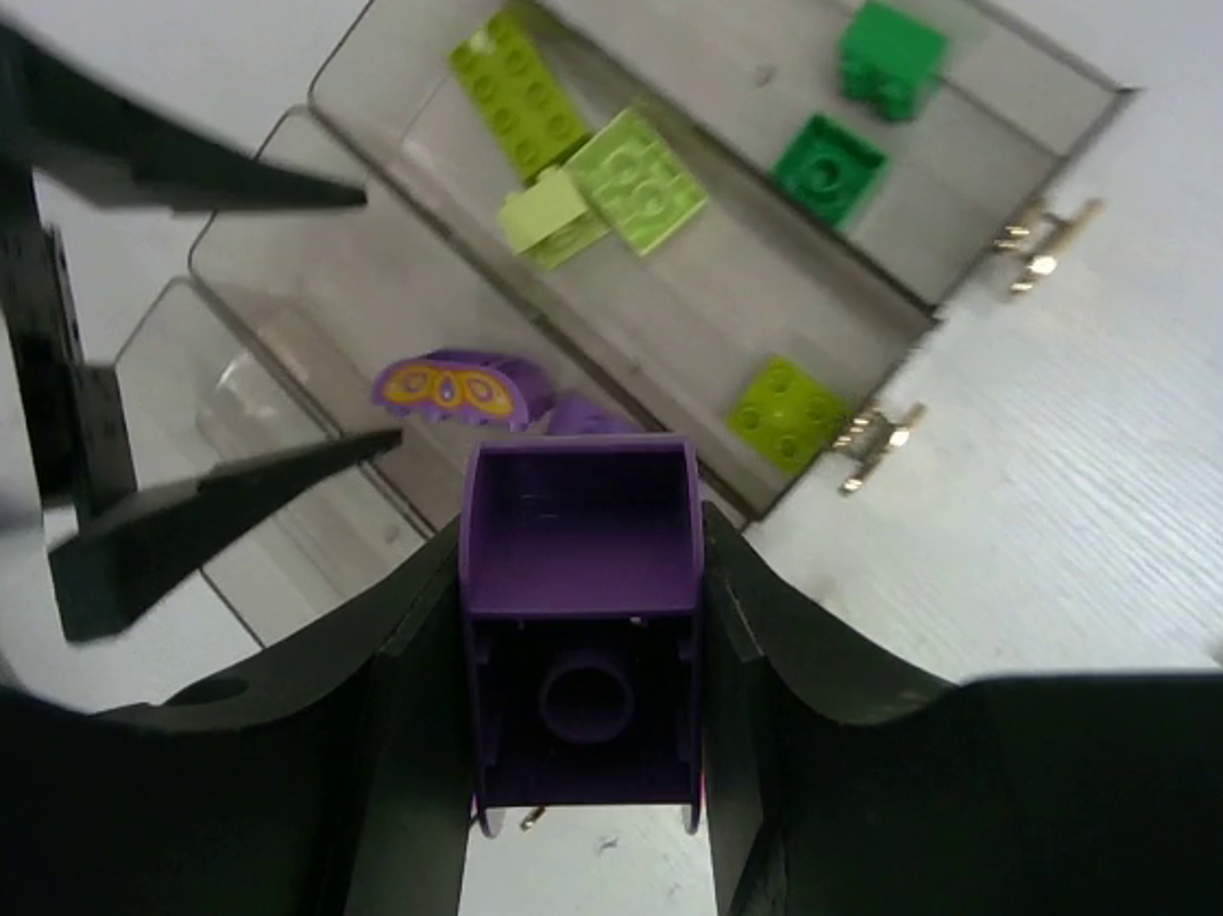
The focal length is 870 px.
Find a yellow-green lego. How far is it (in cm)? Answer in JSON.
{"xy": [504, 77], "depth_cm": 32.9}
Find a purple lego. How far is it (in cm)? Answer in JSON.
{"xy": [578, 526], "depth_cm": 12.9}
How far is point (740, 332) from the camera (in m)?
0.320
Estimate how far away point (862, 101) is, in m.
0.309
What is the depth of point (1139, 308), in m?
0.283
